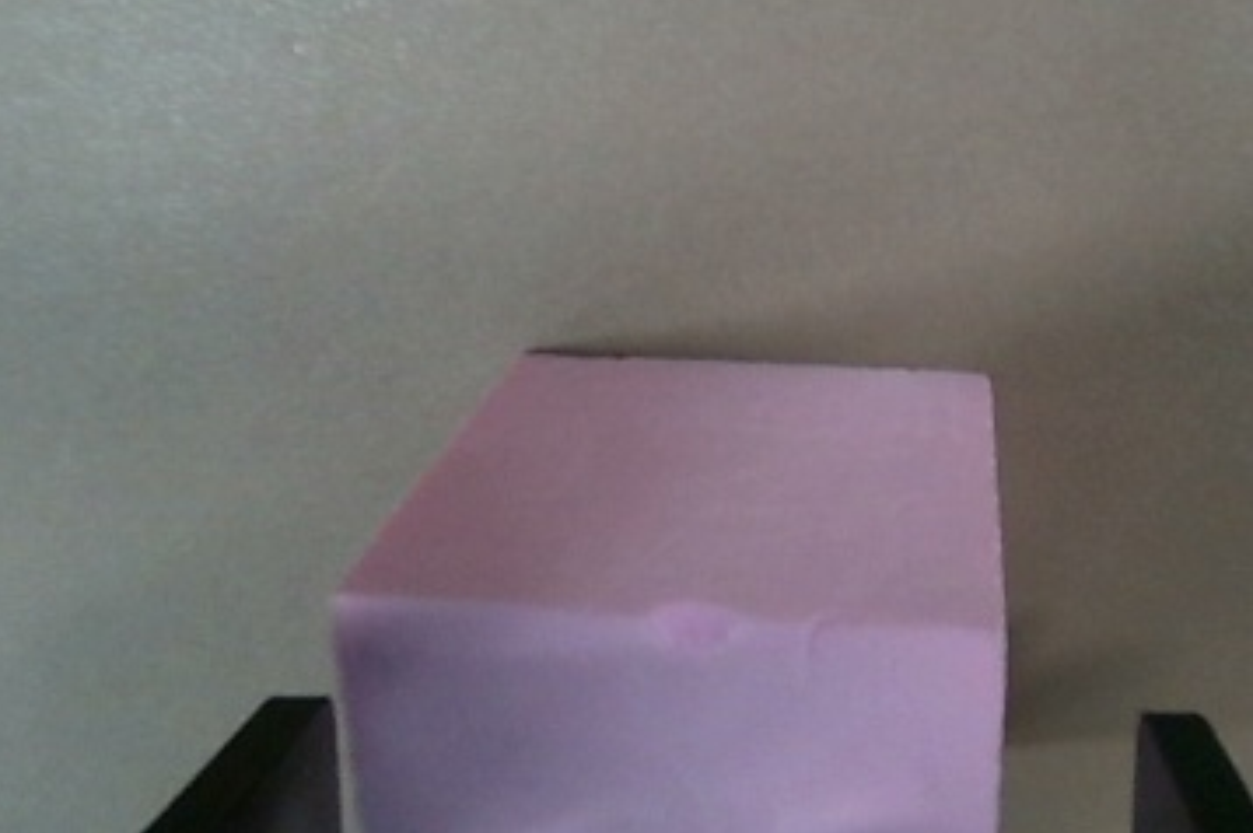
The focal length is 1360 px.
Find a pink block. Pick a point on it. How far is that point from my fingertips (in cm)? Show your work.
Where the fingertips would meet: at (738, 776), depth ≈ 16.4 cm
Pink block: at (677, 631), depth ≈ 12.1 cm
Ahead = object depth − fingertip depth = 12.1 − 16.4 = -4.3 cm
Right of the fingertips ≈ -0.3 cm
Down from the fingertips ≈ -2.9 cm
Total distance = √(ahead² + right² + down²) = √((-4.3)² + (-0.3)² + (-2.9)²) = 5.2 cm
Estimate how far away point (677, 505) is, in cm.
14.0
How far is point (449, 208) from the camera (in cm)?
17.4
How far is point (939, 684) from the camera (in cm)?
12.0
